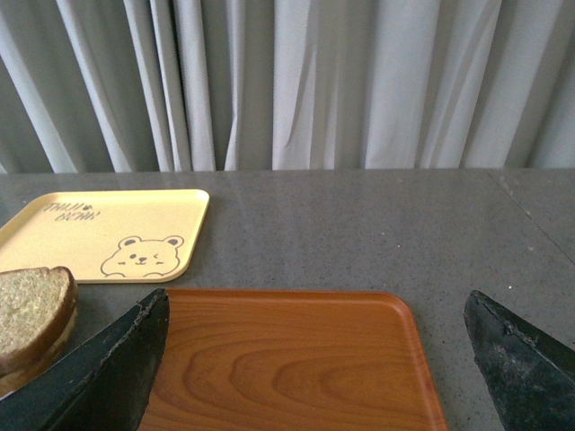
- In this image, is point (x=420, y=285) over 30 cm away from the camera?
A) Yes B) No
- A)
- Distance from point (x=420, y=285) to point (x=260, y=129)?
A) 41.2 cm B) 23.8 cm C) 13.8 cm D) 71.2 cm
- A)
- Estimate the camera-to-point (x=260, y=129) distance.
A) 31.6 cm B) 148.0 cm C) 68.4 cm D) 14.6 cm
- C)
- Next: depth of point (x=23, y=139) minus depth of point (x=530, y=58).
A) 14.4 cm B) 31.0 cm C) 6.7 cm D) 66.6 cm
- A)
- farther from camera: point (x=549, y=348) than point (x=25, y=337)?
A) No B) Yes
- A)
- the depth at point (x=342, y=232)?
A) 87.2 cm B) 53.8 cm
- B)
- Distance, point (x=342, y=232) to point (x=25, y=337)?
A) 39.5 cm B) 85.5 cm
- A)
